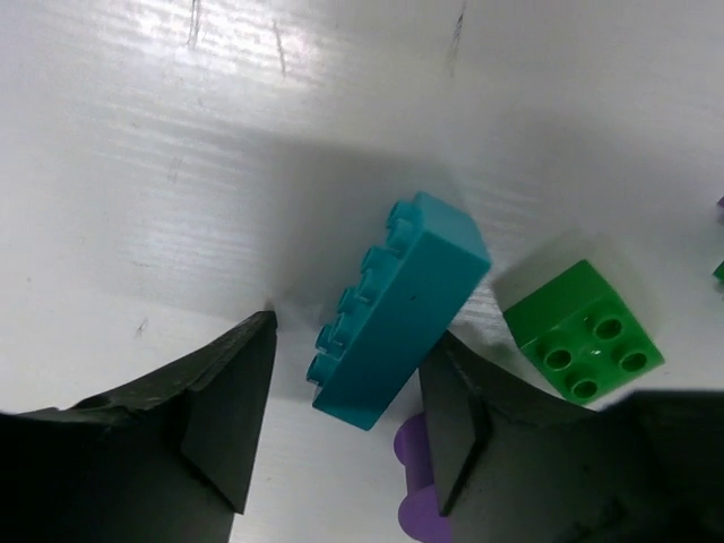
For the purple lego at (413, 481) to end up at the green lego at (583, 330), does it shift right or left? right
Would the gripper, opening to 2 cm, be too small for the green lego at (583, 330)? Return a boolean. true
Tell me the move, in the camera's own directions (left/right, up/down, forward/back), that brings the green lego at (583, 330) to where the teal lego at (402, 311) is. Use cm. left 5.4 cm, up 0.7 cm, back 1.4 cm
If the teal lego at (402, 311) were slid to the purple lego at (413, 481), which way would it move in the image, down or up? down
